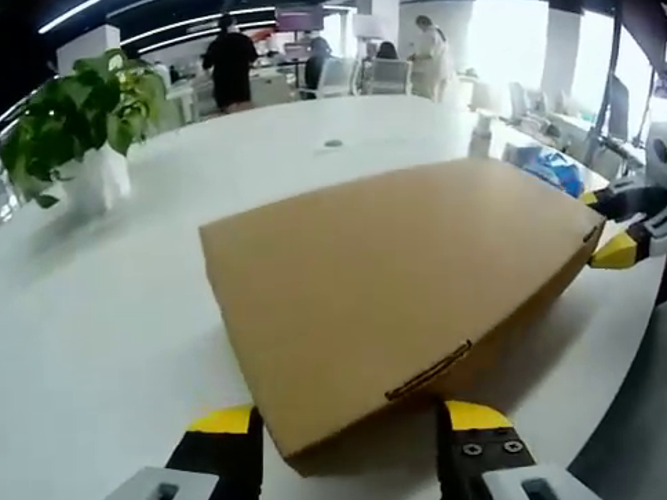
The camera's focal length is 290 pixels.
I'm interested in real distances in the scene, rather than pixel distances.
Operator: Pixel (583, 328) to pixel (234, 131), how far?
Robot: 833 mm
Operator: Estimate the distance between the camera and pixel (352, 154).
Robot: 515 mm
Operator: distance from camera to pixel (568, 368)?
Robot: 170 mm
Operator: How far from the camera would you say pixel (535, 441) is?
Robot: 131 mm
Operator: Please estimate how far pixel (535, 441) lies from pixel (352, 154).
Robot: 502 mm
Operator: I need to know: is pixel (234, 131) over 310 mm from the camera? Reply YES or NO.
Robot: YES
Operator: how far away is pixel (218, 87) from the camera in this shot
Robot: 2293 mm
